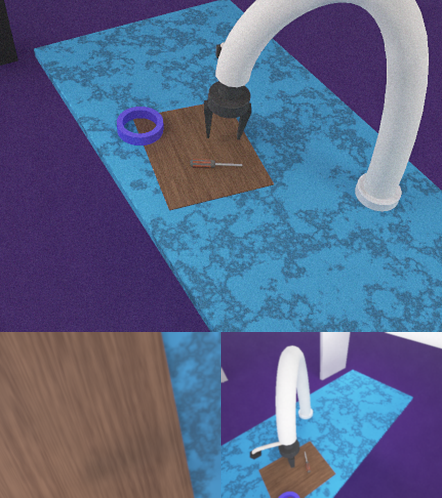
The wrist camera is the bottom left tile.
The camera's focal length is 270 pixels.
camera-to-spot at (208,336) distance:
15 cm
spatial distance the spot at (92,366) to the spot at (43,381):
3 cm
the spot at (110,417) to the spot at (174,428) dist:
4 cm
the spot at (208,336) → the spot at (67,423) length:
9 cm
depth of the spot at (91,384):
15 cm
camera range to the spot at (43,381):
15 cm
